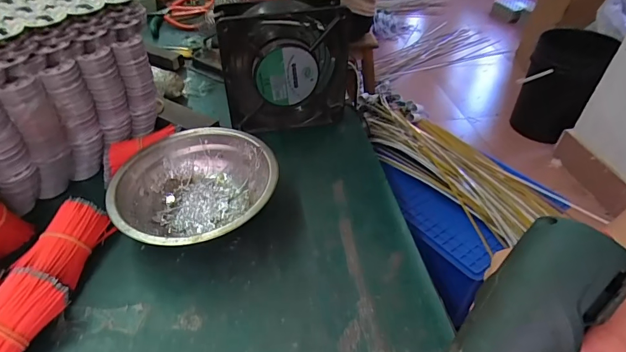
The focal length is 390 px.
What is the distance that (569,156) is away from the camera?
5.049ft

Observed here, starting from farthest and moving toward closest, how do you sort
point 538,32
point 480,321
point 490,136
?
point 538,32 → point 490,136 → point 480,321

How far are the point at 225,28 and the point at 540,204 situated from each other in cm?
94.4

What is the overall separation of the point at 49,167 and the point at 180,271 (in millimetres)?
152

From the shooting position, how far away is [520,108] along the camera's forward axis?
1604mm

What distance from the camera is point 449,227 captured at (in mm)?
946

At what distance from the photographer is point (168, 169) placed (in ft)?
1.118

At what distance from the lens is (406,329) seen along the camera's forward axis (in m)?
0.254

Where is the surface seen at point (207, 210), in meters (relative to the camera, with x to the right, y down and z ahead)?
(-0.089, 0.029, 0.322)

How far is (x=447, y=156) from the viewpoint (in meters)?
1.101

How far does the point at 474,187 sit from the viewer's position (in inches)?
40.13

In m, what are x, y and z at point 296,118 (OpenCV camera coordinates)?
(-0.018, -0.062, 0.427)

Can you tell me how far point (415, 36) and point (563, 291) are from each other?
107.07 inches

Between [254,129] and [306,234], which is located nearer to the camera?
[306,234]

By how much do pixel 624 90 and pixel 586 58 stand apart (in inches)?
8.02

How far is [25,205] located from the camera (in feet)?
1.036

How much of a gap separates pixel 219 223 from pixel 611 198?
1493 mm

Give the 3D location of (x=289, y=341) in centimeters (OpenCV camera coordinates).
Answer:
(-1.5, 10.5, 24.4)

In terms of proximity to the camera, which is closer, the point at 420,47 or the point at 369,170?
the point at 369,170

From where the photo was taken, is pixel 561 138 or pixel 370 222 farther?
pixel 561 138

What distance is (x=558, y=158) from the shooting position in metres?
1.595

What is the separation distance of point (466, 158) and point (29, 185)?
1023 mm

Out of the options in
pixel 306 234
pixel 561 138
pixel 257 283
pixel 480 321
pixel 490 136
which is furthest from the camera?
pixel 490 136
